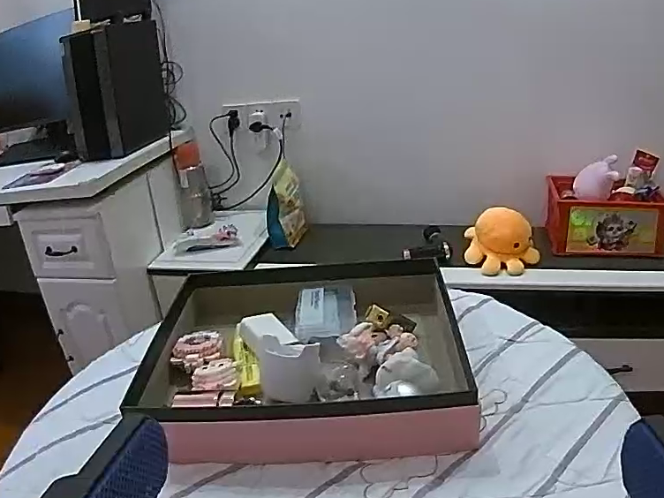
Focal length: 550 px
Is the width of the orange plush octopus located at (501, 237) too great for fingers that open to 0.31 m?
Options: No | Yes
No
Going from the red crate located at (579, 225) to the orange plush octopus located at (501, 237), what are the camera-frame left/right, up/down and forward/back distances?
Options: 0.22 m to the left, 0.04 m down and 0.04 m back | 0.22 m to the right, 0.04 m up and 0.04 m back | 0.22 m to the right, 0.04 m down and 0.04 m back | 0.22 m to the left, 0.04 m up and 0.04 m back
0.22 m to the left, 0.04 m down and 0.04 m back
